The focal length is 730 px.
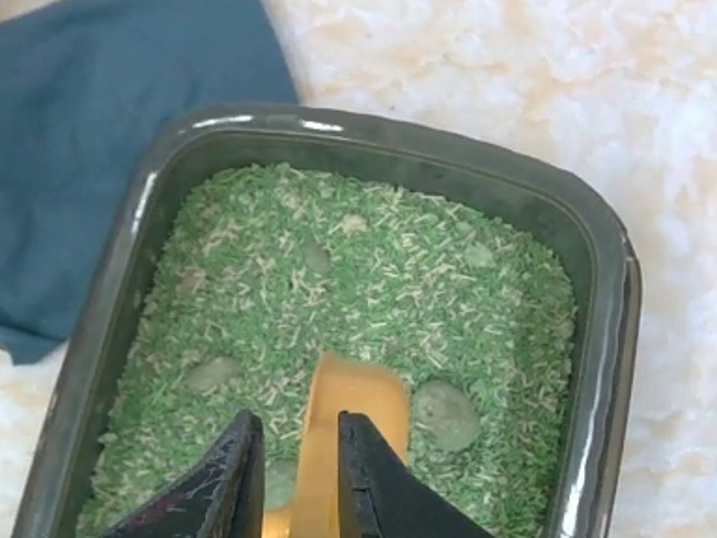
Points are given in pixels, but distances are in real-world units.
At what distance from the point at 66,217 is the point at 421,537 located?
377 millimetres

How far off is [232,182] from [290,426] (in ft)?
0.455

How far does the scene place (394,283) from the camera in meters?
0.390

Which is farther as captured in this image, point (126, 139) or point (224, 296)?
point (126, 139)

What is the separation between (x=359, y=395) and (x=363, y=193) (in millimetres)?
211

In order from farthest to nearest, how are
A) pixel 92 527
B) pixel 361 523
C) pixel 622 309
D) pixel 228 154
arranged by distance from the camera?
pixel 228 154, pixel 92 527, pixel 622 309, pixel 361 523

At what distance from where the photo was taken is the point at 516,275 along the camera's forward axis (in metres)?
0.396

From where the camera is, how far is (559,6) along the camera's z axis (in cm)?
46.4

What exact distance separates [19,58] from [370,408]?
326 millimetres

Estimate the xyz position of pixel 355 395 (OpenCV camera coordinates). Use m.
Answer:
(-0.001, 0.037, 0.215)

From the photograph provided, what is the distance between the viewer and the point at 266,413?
37.0 cm

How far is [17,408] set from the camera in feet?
1.344

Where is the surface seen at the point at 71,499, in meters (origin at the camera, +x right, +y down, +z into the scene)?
(-0.135, 0.109, 0.331)

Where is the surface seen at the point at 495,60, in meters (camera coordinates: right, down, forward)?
(0.082, -0.125, 0.456)

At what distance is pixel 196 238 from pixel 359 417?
28.1 centimetres

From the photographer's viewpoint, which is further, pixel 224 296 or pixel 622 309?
pixel 224 296

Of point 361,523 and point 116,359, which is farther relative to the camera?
point 116,359

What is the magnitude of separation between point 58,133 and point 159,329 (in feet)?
0.430

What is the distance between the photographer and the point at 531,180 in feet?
1.026

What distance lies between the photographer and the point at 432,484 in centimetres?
35.7

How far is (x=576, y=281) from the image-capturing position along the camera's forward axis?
382mm

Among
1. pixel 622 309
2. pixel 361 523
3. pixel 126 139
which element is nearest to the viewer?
pixel 361 523

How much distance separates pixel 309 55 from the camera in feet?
1.516
